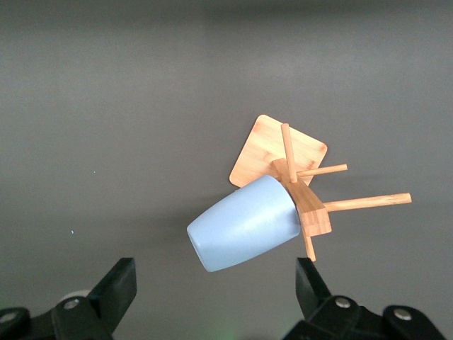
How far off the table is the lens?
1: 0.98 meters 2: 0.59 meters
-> 2
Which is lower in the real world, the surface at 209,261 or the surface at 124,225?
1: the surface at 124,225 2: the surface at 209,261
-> 1
